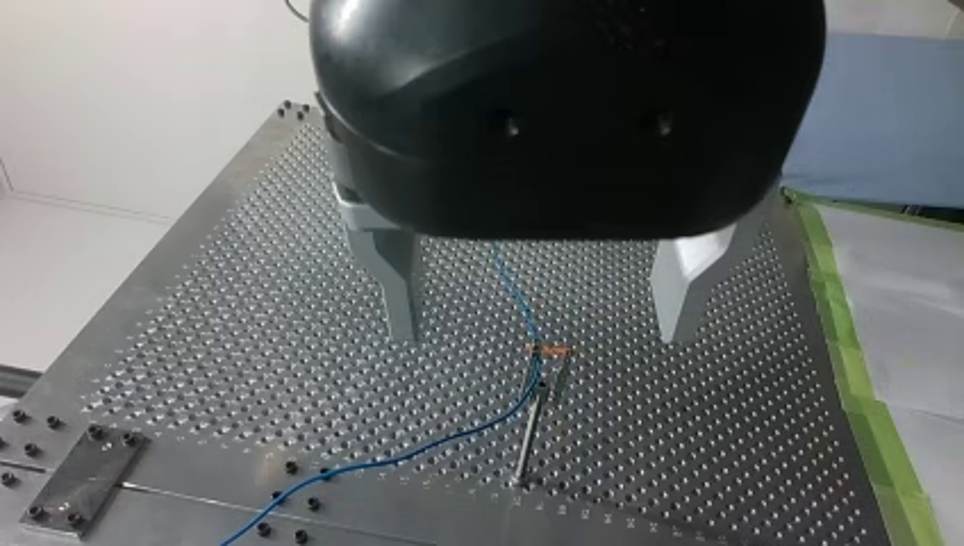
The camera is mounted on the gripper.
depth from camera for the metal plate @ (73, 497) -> 55.0 cm
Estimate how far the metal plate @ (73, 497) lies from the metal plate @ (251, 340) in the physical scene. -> 21.4 cm
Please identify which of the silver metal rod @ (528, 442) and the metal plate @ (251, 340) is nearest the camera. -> the silver metal rod
